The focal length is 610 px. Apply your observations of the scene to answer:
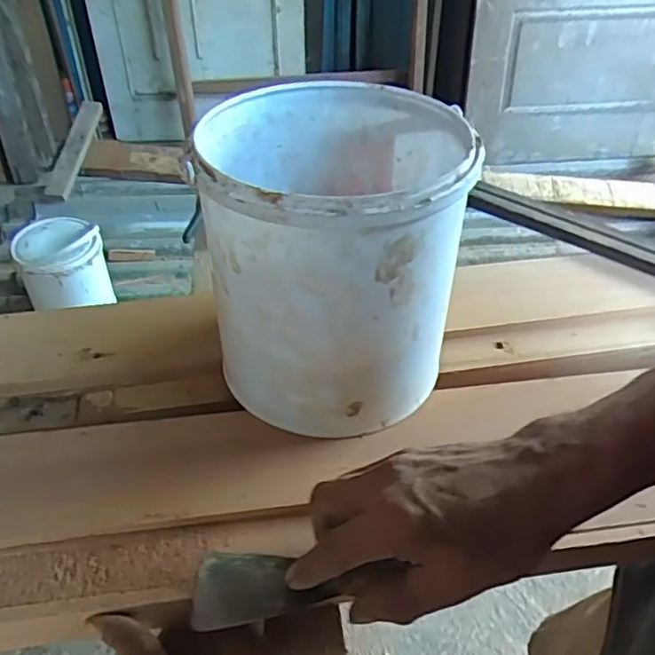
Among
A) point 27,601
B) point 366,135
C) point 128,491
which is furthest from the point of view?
point 366,135

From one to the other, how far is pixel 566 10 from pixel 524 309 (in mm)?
2396

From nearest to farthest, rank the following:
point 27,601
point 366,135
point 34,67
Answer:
point 27,601 → point 366,135 → point 34,67

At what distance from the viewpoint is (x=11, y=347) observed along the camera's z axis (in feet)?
1.672

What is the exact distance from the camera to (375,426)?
0.440 m

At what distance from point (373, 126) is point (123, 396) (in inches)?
11.21

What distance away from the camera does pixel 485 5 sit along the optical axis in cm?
237.5

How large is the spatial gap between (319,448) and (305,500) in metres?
0.042

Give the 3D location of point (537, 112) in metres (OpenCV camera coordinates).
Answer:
(0.910, -0.933, 2.649)

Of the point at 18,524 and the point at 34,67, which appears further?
the point at 34,67

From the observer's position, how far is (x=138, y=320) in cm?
51.9

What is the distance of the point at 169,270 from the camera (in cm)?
160.5

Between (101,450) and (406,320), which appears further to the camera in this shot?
(101,450)

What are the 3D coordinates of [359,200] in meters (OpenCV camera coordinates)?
(0.016, -0.066, 0.315)

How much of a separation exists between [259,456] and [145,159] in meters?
1.566

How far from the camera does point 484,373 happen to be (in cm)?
50.8

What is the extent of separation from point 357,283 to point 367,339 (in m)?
0.046

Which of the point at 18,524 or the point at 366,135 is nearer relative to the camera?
the point at 18,524

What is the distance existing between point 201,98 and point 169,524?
2479 millimetres

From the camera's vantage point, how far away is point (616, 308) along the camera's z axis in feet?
1.842

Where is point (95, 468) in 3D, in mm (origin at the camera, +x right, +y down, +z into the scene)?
(-159, 96, 419)

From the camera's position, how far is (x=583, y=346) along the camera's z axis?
0.530 metres

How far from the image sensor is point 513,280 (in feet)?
1.916
